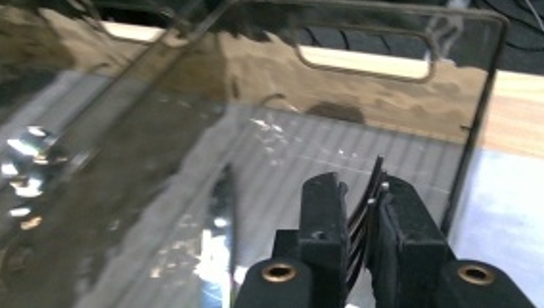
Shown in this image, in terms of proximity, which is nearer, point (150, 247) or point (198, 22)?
point (150, 247)

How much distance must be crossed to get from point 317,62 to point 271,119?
4.9 cm

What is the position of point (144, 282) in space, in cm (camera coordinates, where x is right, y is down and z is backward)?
(-6.7, 6.8, -22.4)

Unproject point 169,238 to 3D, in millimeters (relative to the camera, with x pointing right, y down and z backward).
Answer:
(-57, 48, -239)

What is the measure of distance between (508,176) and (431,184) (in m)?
0.040

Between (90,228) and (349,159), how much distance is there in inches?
5.62

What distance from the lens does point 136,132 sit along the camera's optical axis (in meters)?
0.217

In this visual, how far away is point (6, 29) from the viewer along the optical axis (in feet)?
1.065

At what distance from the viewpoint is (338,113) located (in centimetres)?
27.1

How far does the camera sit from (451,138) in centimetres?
23.7

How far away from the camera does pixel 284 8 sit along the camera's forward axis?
0.244 m

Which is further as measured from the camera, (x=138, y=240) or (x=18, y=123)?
(x=18, y=123)

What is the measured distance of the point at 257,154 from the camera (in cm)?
26.7

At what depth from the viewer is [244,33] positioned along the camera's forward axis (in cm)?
26.4

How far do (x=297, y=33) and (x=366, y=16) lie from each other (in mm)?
47

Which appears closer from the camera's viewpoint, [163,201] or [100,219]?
[100,219]

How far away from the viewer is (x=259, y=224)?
23.0 cm
